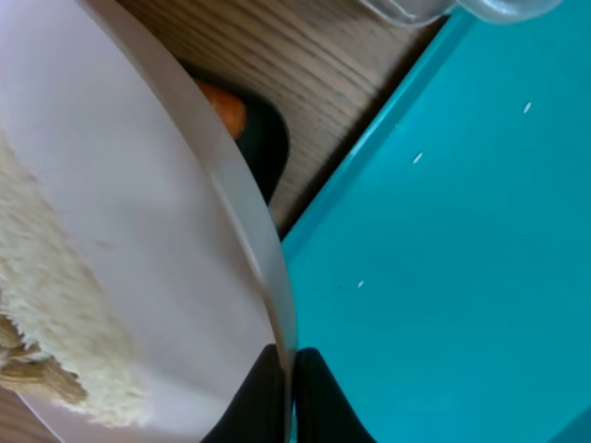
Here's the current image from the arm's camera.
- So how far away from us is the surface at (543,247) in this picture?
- Looks like 0.259 m.
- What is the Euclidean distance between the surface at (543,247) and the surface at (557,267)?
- Best guess: 0.020 m.
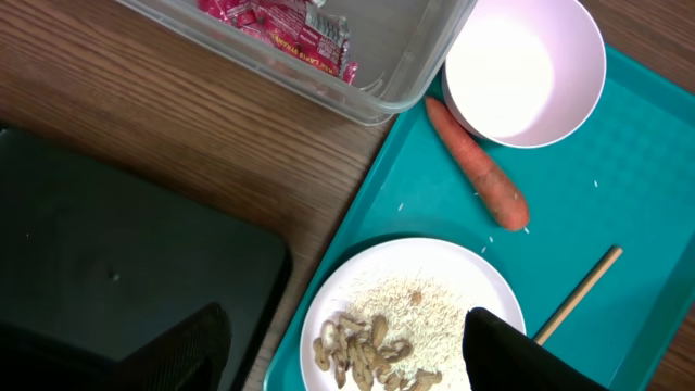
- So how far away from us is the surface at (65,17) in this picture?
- Looks like 0.278 m.
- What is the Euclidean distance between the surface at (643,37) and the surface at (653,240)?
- Best guess: 0.180 m.
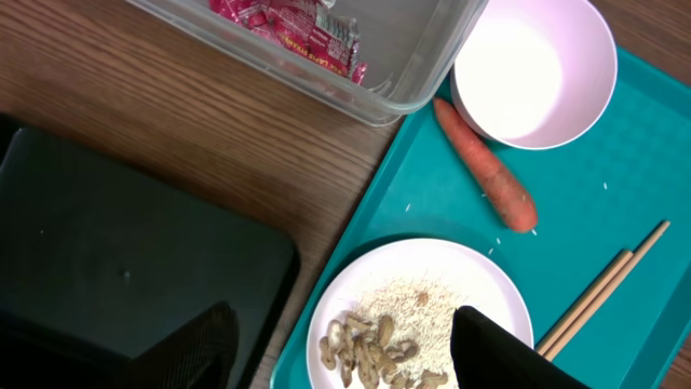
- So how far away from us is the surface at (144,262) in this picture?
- Looks like 0.288 m.
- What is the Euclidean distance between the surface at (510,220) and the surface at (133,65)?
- Best guess: 0.334 m.
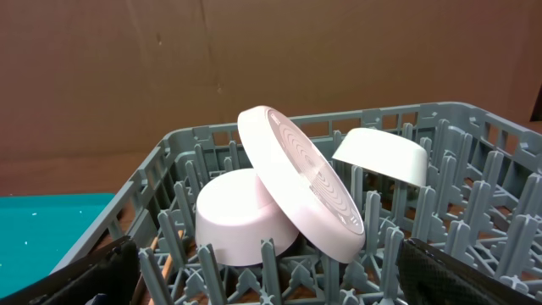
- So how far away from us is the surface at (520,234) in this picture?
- Looks like 0.220 m.
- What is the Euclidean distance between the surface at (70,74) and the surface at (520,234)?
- Best guess: 0.773 m.
